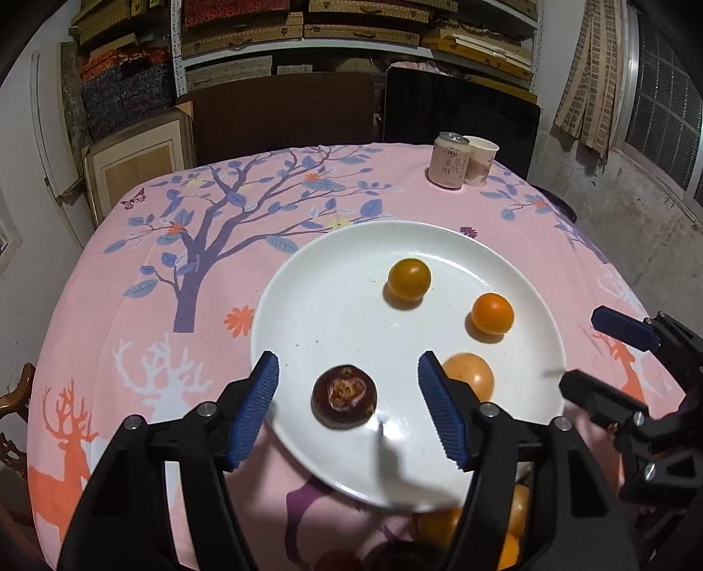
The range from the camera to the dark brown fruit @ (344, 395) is 15.7 cm.
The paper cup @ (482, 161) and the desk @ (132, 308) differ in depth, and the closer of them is the desk.
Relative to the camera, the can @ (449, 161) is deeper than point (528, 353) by 18.6 cm.
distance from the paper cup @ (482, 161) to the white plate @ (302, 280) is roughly 39.3 cm
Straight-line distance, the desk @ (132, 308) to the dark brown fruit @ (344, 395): 23.8 cm.
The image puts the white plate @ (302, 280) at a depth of 22.8 cm.
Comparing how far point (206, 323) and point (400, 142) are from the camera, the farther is point (400, 142).
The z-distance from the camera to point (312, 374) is 18.8 cm.
